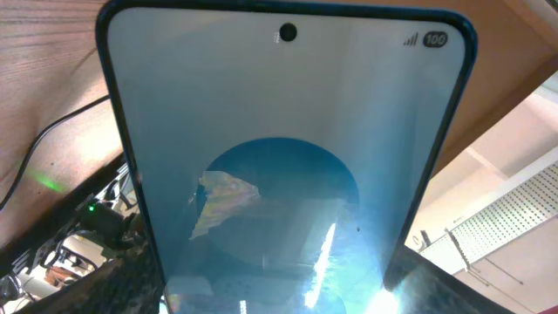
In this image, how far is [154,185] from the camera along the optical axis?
77mm

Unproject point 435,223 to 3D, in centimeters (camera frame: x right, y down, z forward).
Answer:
(162.1, 68.8, 292.4)

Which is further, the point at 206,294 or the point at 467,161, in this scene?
the point at 467,161

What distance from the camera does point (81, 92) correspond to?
0.315 meters

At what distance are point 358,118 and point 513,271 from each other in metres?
3.473

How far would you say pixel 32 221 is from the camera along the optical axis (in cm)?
39.7

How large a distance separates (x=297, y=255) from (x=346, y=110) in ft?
0.160

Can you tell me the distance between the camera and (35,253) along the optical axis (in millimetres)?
417

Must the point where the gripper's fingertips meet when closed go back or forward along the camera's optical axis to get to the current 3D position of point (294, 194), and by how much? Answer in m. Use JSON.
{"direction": "back", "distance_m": 0.017}

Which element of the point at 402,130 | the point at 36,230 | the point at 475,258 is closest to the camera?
the point at 402,130

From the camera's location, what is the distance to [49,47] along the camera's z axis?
23.3 cm

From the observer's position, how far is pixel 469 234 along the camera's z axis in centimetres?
280.4

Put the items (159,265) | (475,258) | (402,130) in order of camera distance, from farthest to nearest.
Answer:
(475,258), (159,265), (402,130)

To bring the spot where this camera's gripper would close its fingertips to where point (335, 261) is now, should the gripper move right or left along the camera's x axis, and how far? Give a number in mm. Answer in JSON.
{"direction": "right", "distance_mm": 19}

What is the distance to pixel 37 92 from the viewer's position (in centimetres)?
25.3

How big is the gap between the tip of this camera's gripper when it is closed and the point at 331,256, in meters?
0.019

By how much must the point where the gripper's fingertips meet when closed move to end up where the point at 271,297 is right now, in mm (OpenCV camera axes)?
(-2, 16, 5)

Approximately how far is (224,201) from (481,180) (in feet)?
10.799

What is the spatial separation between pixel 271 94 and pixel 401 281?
0.075 metres

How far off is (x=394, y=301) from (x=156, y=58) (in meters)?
0.097

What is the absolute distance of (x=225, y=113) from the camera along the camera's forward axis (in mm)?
67

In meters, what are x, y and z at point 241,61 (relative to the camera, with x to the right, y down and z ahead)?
(-0.008, -0.021, 0.061)

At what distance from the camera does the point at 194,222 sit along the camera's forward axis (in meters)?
0.083

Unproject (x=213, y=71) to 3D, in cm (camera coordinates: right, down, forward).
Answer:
(-1.5, -1.9, 6.2)

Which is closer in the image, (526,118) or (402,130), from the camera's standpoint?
(402,130)

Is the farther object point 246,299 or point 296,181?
point 246,299

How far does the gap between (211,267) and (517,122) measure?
316.7cm
